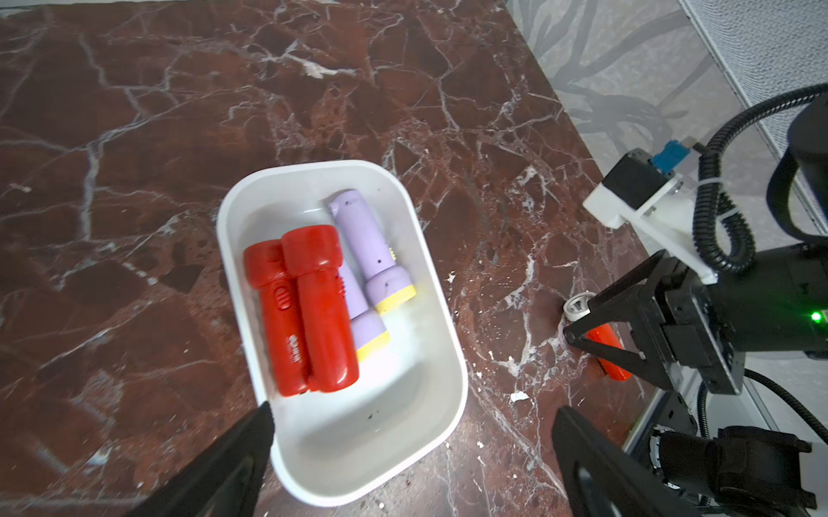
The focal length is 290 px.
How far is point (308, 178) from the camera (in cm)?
26.3
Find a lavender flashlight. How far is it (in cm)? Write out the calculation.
Position in the image: (389, 286)
Opposite edges: (335, 198), (399, 304)
Span in the image = √((399 − 335)² + (304 − 198)²) = 124 px
Physical span ≈ 11.8 cm
Depth = focal length × physical span ÷ span in the image = 290 × 11.8 ÷ 124 = 27.6 cm
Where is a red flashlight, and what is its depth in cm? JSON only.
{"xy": [312, 248], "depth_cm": 22.8}
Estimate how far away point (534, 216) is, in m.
0.448
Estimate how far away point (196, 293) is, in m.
0.254
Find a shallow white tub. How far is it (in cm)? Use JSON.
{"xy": [352, 435], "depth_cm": 27.1}
